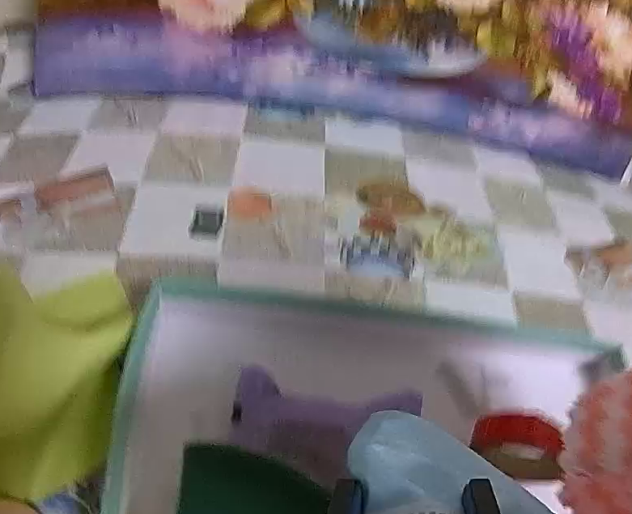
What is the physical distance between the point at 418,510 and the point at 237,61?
15.10 inches

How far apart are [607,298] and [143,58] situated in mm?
433

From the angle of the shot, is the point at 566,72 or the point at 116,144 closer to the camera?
the point at 116,144

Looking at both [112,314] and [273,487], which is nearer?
[273,487]

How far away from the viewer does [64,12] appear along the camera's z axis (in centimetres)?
35.3

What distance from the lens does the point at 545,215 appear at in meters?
0.393

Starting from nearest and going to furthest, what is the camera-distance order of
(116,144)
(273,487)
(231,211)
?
(273,487), (231,211), (116,144)

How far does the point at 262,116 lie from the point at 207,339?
21.5 centimetres

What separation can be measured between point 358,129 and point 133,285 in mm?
230

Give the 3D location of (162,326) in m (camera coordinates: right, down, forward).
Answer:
(-0.085, 0.035, 0.262)

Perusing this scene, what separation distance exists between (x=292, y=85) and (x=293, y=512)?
343 mm

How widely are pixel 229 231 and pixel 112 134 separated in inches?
5.73

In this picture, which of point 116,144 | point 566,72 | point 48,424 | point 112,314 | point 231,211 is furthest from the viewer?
point 566,72

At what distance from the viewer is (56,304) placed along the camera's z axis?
0.268m

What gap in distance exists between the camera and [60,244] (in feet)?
0.972

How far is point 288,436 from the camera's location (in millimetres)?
208

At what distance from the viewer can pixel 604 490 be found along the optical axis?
134 mm

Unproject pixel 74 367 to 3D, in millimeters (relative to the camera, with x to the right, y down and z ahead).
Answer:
(-116, 45, 211)

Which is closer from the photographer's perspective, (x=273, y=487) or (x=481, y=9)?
(x=273, y=487)

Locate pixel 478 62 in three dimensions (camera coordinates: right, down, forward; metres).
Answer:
(0.133, -0.178, 0.401)

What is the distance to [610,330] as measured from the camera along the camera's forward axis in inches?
12.92

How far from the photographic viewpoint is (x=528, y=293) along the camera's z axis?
0.332 meters

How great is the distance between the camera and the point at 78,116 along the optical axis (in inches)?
14.98
